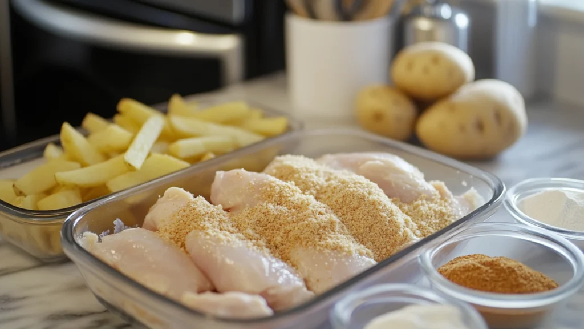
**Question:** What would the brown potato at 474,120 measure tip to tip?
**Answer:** 10.9 cm

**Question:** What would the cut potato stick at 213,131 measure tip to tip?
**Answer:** 8.9 cm

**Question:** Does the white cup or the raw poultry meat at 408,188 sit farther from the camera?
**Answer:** The white cup

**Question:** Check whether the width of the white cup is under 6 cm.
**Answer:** No

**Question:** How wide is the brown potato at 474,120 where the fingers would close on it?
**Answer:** 7.3 cm

